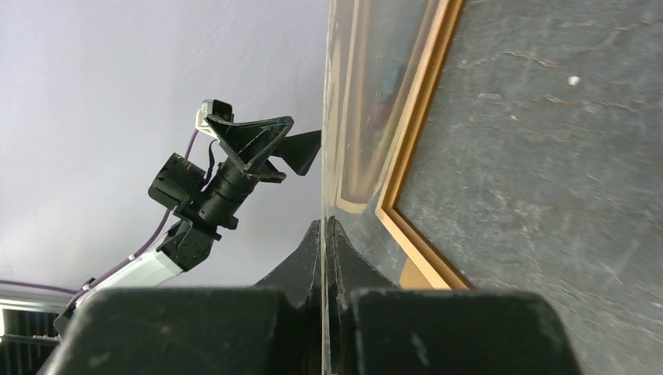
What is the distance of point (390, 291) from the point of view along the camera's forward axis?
0.034 meters

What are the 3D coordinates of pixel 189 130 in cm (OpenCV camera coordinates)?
(-31.4, -13.1, 75.5)

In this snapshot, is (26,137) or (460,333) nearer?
(460,333)

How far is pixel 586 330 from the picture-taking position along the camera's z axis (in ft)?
0.649

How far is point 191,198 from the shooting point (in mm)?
473

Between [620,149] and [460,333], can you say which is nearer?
[460,333]

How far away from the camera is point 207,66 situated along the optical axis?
0.704 metres

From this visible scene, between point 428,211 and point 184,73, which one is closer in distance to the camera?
point 428,211

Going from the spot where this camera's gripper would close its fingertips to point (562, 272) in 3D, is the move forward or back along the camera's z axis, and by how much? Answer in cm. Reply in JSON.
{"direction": "forward", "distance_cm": 6.9}

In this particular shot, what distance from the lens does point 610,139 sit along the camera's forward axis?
0.207 meters

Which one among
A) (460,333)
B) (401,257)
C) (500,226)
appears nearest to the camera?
(460,333)

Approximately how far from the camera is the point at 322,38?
0.709m

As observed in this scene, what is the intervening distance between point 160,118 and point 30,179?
33.8cm

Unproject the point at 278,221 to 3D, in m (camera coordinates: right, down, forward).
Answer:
(-0.133, 0.085, 0.883)

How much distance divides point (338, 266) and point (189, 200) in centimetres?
43.4

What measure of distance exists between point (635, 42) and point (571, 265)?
0.142 meters

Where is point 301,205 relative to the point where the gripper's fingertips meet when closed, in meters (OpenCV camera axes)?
(-0.071, 0.027, 0.722)

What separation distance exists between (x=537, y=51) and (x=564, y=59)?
32mm

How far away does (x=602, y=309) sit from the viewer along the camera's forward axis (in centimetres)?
19.2

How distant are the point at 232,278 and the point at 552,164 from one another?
865 mm

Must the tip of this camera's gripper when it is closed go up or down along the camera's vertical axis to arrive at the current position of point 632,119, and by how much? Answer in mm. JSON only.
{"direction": "up", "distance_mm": 58}

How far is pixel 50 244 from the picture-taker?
32.96 inches

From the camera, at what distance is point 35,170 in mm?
754

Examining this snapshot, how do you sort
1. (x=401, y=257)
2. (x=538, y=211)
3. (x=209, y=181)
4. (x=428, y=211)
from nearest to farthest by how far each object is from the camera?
(x=538, y=211) → (x=428, y=211) → (x=401, y=257) → (x=209, y=181)

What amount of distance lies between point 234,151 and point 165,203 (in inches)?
5.91

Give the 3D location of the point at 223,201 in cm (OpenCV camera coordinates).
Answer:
(-15.2, 1.9, 48.3)

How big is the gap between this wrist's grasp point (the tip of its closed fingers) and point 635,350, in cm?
17.5
